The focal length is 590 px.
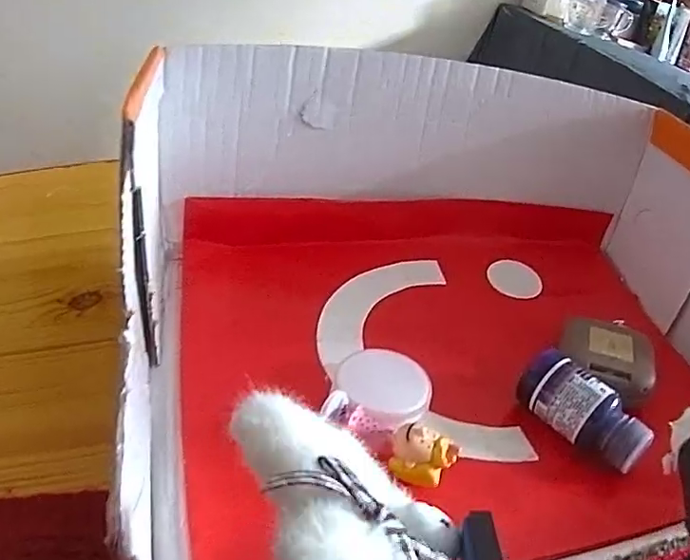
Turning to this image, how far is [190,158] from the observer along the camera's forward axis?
0.931 feet

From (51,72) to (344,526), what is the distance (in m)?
1.462

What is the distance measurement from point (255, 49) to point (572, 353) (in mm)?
206

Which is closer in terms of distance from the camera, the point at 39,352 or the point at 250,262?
the point at 39,352

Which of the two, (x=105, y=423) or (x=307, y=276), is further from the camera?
(x=307, y=276)

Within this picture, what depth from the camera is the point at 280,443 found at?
95 mm

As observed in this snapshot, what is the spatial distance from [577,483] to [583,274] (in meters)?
0.166

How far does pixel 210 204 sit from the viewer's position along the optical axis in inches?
11.69

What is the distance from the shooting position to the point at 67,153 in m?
1.359

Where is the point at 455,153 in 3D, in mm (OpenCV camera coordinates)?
(59, -71, 314)

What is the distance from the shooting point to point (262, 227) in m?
0.310

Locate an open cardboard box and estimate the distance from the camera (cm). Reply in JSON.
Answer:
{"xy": [381, 122], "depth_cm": 29.7}

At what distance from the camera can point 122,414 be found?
0.497ft

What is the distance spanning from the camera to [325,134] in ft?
0.968

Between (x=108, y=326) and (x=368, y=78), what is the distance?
0.174 meters

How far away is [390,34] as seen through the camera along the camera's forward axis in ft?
4.638

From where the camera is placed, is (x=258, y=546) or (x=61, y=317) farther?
(x=61, y=317)

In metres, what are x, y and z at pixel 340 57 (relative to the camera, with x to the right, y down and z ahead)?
(-0.004, -0.111, 0.276)
